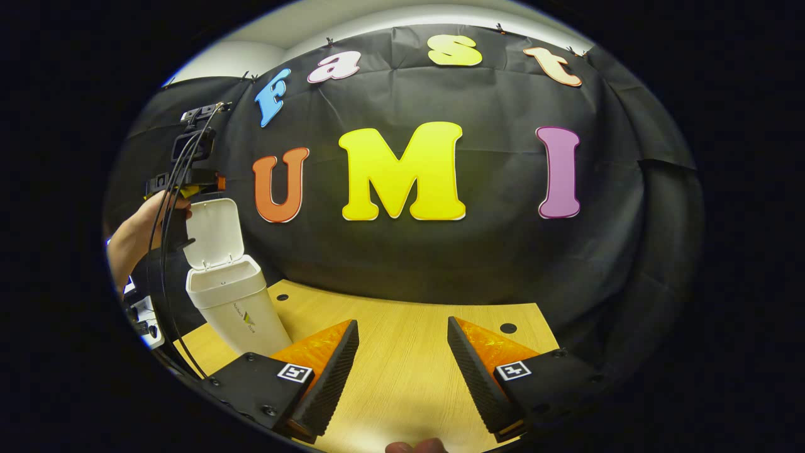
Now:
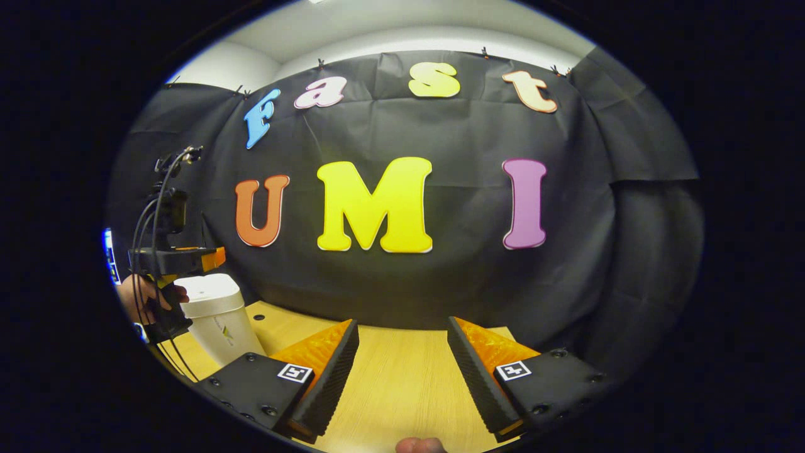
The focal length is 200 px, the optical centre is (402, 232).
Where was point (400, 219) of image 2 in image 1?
[431, 184]
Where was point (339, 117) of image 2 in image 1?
[357, 87]
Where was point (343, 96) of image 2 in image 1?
[359, 68]
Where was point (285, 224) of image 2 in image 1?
[306, 197]
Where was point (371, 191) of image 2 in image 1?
[398, 157]
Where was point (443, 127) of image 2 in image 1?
[470, 92]
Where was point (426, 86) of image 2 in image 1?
[446, 56]
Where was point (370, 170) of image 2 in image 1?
[395, 136]
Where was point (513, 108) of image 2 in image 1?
[539, 79]
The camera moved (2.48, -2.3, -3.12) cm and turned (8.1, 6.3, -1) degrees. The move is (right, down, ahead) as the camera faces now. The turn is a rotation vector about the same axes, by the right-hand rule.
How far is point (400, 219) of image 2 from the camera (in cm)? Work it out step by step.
Match in image 1: (431, 184)
Lens distortion: small
With the camera's turn undone = (431, 184) rotated by (-8.1, -6.3, 1) degrees = (409, 214)
Shift in x = 409 - 400 = 9 px, too small to triangulate
Depth by eye ≈ 55.0 cm
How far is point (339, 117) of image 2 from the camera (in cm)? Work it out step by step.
Match in image 1: (357, 87)
Lens distortion: too large to triangulate
Depth by eye ≈ 58.4 cm
